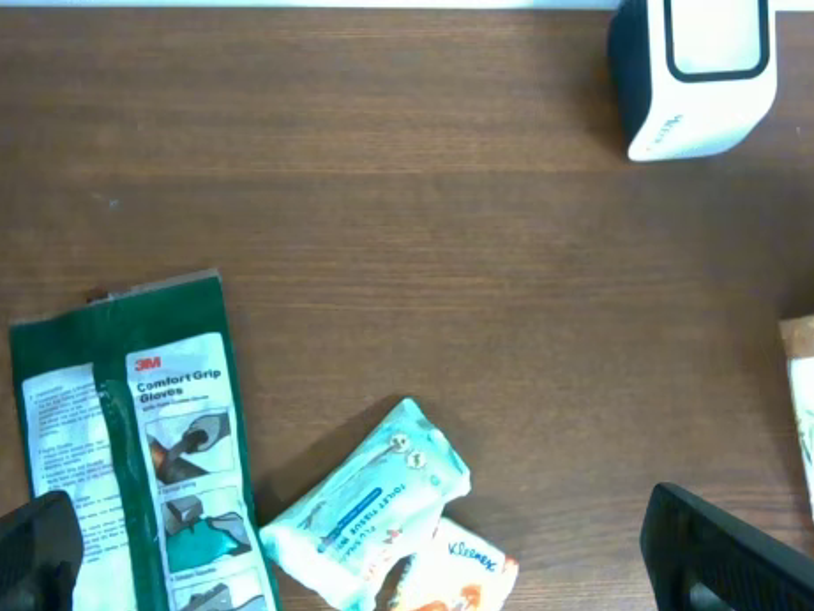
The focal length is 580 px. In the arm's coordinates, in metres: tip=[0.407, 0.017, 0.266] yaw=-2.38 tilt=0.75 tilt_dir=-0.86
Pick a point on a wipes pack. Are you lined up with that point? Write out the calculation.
Wipes pack: pixel (361, 521)
Going straight down, the gripper lands at: (343, 498)
Error right in the image ≈ 0.009 m
Error up in the image ≈ -0.013 m
Image right, in the arm's axes = (cos(yaw), sin(yaw)) = (cos(-2.38), sin(-2.38)) = (-0.724, -0.690)
Image up, in the arm's axes = (-sin(yaw), cos(yaw)) = (0.690, -0.724)
Move = error right × image right + error up × image up = 0.009 × (-0.724, -0.690) + (-0.013) × (0.690, -0.724) = (-0.015, 0.003) m
New position = tip + move = (0.407, 0.017) + (-0.015, 0.003) = (0.392, 0.020) m
Length of the move = √((-0.015)² + 0.003²) = 0.015 m
Lined up (within 0.02 m)? 0.015 < 0.02, so yes
